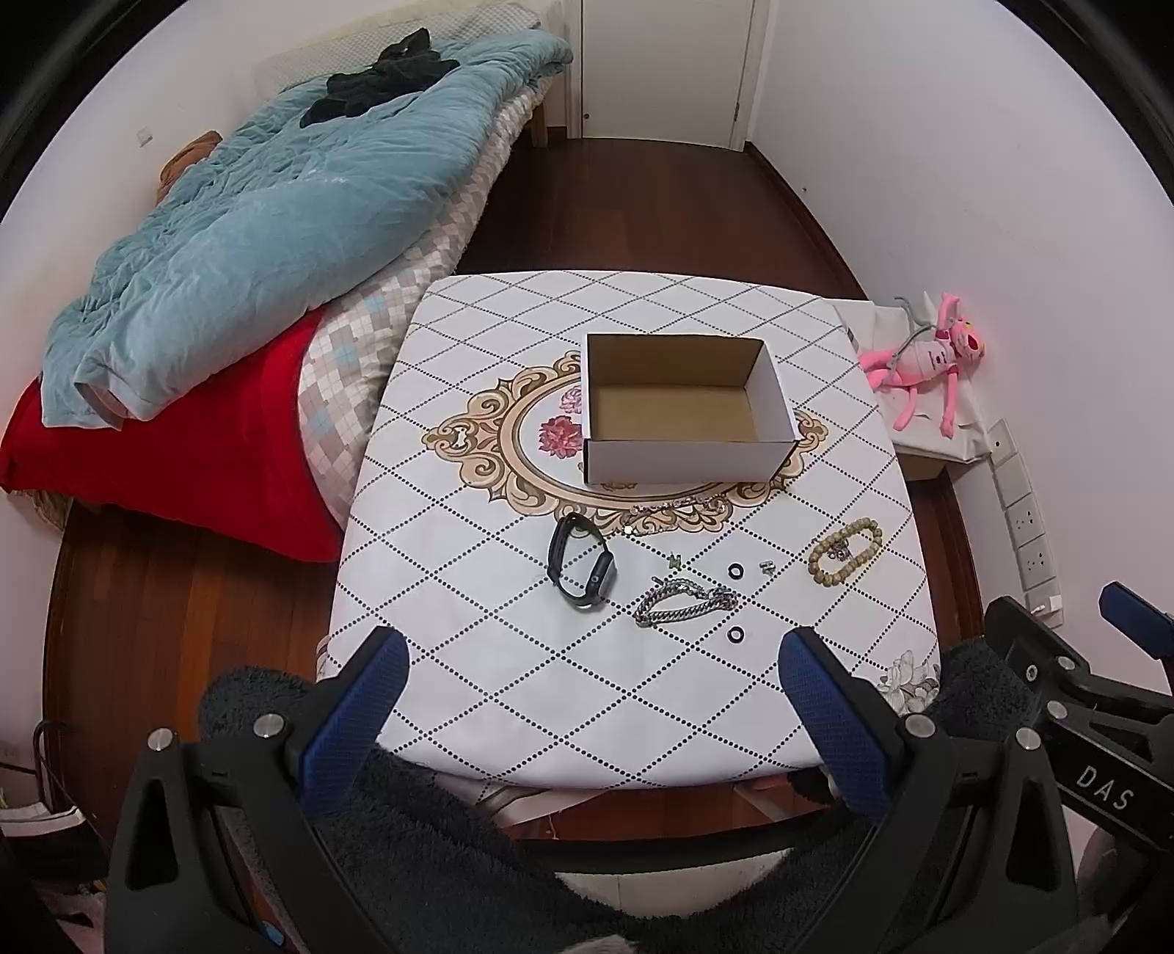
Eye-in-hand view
Give me the signed offset of the pink plush toy from the camera along each of the axes x right, y down, z forward, in cm.
71.0, -29.3, 75.4

so where's the black smartwatch relative to the camera? x, y, z please, in cm, axes x right, y down, z forward.
-1.5, 1.9, 37.9

